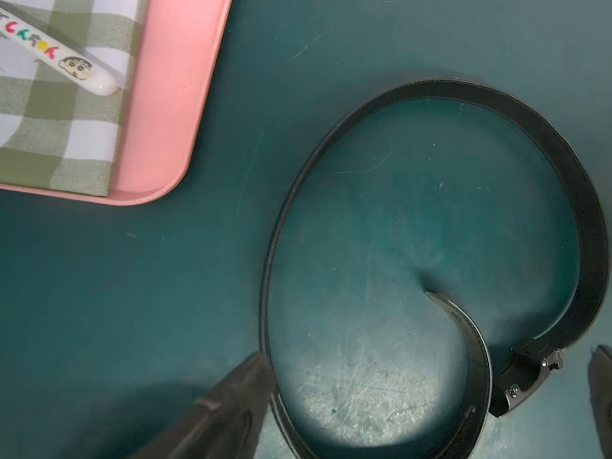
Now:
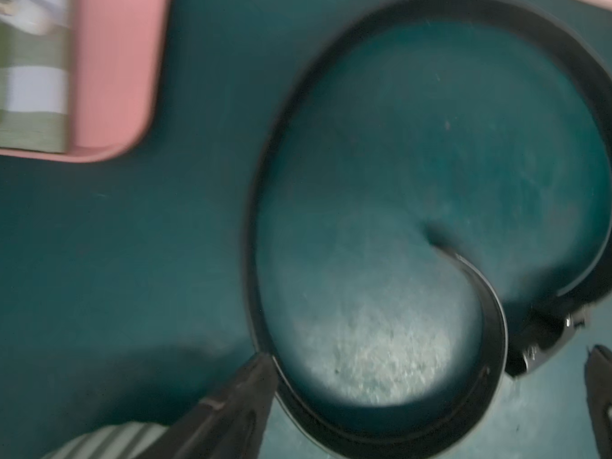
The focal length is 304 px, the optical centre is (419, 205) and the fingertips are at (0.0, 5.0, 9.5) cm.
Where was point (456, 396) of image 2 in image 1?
[443, 436]
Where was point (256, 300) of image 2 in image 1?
[264, 338]
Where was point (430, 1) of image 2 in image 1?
[430, 85]
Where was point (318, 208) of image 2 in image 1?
[326, 254]
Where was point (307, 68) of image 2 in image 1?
[329, 133]
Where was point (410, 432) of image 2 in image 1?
out of view
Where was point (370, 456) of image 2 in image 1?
out of view
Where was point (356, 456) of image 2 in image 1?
out of view
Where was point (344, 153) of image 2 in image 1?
[353, 205]
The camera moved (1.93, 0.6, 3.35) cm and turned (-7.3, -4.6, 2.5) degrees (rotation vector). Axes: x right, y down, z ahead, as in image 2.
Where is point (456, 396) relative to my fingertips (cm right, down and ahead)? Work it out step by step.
Same point in image 1: (443, 436)
Lens distortion: small
With the camera's turn undone = (443, 436) rotated by (7.3, 4.6, -2.5) degrees = (473, 380)
Shift in x = 473 - 456 = 17 px
Pixels from centre = 473 - 419 = 54 px
Depth = (focal length · move right - pixels from centre · move ahead) / shift = (304 · 1.93 - 54 · 3.35) / 17 = (586.72 - 180.9) / 17 = 405.82 / 17 = 23.9 cm
Right of the camera ≈ 2.9 cm
Down from the camera ≈ 14.1 cm
Offset = (right, down, depth) - fingertips = (2.9, 14.1, 23.9) - (0.0, 5.0, 9.5) = (2.9, 9.1, 14.4) cm
Is that point where the fingertips would close? no
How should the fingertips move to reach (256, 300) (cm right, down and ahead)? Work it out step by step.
Same point in image 1: (264, 338)
Lens distortion: small
With the camera's turn undone = (264, 338) rotated by (7.3, 4.6, -2.5) degrees = (304, 296)
Shift in x = 304 - 256 = 48 px
Pixels from centre = 304 - 419 = -115 px
Depth = (focal length · move right - pixels from centre · move ahead) / shift = (304 · 1.93 - (-115) · 3.35) / 48 = (586.72 - (-385.25)) / 48 = 971.97 / 48 = 20.2 cm
Right of the camera ≈ -10.8 cm
Down from the camera ≈ 6.0 cm
Offset = (right, down, depth) - fingertips = (-10.8, 6.0, 20.2) - (0.0, 5.0, 9.5) = (-10.8, 1.0, 10.7) cm
Is that point where the fingertips would close? no
